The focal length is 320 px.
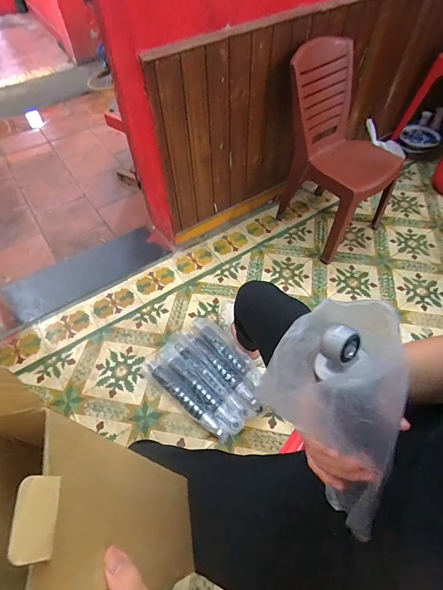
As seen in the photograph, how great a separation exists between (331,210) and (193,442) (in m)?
1.256

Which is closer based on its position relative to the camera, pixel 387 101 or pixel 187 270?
pixel 187 270

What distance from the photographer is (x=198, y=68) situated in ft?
3.322

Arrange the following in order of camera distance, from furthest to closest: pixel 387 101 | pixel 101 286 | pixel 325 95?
1. pixel 387 101
2. pixel 101 286
3. pixel 325 95

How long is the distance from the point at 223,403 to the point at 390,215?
1.209 metres

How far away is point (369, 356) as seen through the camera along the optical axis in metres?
0.257

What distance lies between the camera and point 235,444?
103.2 cm

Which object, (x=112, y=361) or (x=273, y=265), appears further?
(x=273, y=265)

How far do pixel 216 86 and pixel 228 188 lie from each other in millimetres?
464

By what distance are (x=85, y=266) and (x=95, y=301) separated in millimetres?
219

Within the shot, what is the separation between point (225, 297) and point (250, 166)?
1.921ft

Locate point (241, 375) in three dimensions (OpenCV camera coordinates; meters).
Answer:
(0.069, 0.278, 1.120)

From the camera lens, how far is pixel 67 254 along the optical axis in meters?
1.649

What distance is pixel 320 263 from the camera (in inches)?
57.70

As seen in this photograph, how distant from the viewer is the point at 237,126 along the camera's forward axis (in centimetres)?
123.4

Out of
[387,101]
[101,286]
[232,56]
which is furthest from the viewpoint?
[387,101]

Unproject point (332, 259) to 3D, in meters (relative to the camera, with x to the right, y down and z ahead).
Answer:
(0.505, -0.161, 1.474)

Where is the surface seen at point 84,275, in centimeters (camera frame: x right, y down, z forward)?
(-61.6, -8.9, 146.6)

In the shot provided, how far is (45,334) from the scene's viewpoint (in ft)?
4.256

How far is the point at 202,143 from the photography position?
1254mm

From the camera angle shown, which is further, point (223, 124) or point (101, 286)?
point (101, 286)

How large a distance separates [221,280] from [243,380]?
466 mm

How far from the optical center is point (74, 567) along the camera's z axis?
0.190 meters
